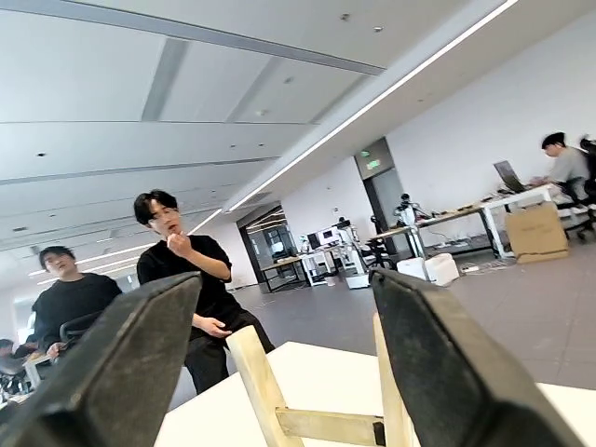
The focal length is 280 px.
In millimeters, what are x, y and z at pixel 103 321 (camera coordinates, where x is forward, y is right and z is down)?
(68, -45, 17)

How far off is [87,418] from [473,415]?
7.9 cm

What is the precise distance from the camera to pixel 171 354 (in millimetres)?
78

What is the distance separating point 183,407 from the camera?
2.303 ft

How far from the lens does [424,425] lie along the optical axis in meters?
0.070

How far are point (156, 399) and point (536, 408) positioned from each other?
8.0 cm

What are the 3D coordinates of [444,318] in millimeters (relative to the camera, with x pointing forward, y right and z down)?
(63, 34, 15)

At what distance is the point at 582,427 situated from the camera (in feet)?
0.918

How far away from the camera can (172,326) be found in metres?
0.078

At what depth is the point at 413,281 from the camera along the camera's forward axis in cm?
7.7

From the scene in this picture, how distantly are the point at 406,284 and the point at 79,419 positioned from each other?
0.268ft

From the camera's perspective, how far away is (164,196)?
1.177 meters

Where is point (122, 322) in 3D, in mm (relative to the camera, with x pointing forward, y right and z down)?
(66, -40, 17)

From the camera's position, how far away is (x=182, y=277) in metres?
0.089

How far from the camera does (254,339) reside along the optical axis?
316 millimetres
